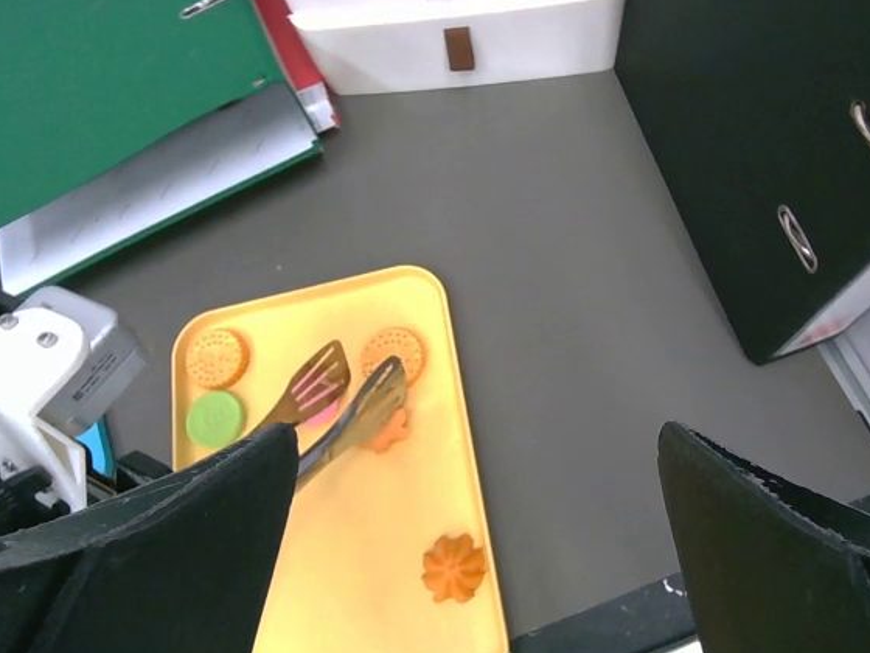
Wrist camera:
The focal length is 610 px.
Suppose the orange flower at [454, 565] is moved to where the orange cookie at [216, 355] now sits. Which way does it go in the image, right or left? left
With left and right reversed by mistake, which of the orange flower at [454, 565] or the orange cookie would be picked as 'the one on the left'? the orange flower
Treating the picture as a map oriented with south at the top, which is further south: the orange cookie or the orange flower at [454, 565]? the orange cookie
